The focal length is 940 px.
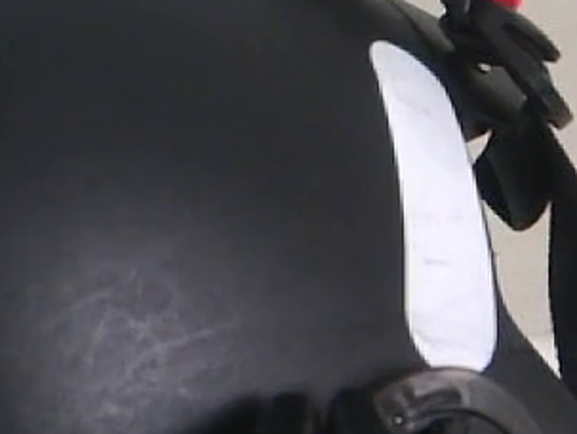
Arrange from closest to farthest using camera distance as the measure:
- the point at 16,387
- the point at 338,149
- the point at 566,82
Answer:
1. the point at 16,387
2. the point at 338,149
3. the point at 566,82

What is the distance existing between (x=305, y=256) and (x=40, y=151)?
3.4cm

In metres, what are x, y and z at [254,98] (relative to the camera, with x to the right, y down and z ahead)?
(-0.005, -0.016, 0.126)

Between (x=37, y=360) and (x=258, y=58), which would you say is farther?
(x=258, y=58)

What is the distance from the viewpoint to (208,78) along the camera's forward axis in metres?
0.12

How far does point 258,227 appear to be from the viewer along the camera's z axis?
11.8cm

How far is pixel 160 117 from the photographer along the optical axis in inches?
4.67

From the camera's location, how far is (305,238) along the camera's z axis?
120 millimetres

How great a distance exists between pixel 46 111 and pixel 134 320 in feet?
0.09

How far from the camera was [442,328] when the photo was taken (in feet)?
0.41

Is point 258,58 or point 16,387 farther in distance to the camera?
point 258,58

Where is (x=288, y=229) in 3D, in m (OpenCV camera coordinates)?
(0.000, 0.002, 0.119)

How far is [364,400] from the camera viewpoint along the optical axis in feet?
0.37

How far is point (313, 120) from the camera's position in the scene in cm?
12.8

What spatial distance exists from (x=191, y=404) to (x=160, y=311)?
0.037 ft

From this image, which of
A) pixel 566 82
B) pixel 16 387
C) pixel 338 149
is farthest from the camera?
pixel 566 82

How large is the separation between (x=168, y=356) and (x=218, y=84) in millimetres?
38

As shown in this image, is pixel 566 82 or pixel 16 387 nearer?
pixel 16 387

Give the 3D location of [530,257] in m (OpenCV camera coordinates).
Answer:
(0.130, 0.022, 0.500)

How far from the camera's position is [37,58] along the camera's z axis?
4.60 inches

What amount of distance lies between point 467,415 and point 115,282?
48mm

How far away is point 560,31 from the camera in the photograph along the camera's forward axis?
0.55 meters
